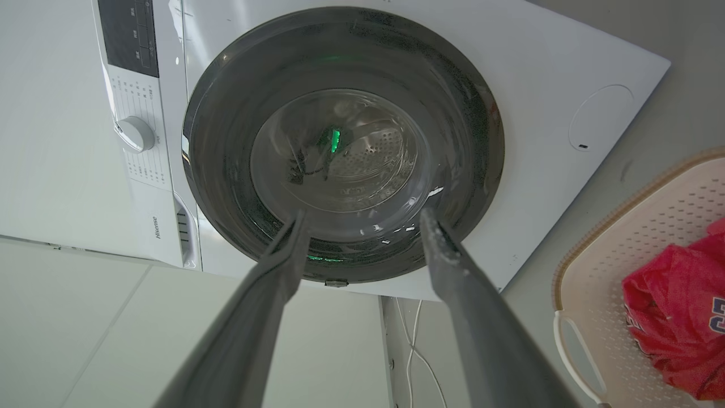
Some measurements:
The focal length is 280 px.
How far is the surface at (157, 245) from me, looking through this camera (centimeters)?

Roughly 57.9 cm from the viewpoint.

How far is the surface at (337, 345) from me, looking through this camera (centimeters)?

Roughly 135.3 cm from the viewpoint.

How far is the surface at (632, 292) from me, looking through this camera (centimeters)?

Roughly 38.4 cm from the viewpoint.

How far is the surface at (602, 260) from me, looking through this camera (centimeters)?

Roughly 40.0 cm from the viewpoint.

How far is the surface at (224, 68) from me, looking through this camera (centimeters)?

Roughly 34.5 cm from the viewpoint.

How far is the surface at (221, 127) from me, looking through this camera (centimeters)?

Roughly 40.0 cm from the viewpoint.

